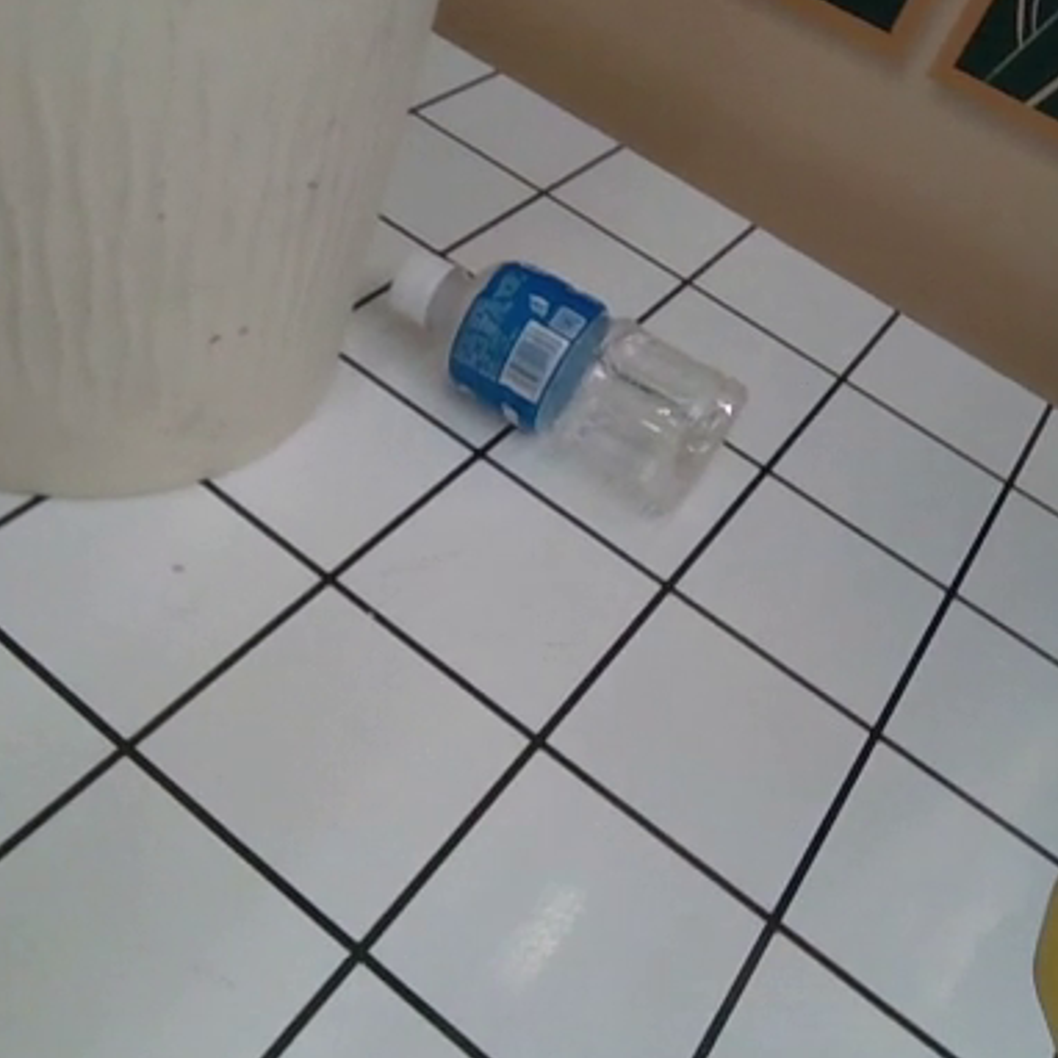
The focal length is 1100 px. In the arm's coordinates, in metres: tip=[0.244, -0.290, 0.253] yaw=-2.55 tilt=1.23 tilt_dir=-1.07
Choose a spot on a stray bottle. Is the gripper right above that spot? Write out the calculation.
Stray bottle: at (563, 364)
Going straight down, the gripper lands: below the image
Gap right in the image ≈ 0.076 m
Gap up in the image ≈ 0.319 m
Image right, in the arm's axes = (cos(yaw), sin(yaw)) = (cos(-2.55), sin(-2.55)) = (-0.830, -0.558)
Image up, in the arm's axes = (-sin(yaw), cos(yaw)) = (0.558, -0.830)
Move = gap right * image right + gap up * image up = 0.076 * (-0.830, -0.558) + 0.319 * (0.558, -0.830) = (0.115, -0.307) m
Target = tip + move = (0.244, -0.290) + (0.115, -0.307) = (0.359, -0.597) m
Distance to move = sqrt(0.115^2 + (-0.307)^2) = 0.328 m
Lined up (within 0.02 m)? 0.328 >= 0.02, so no
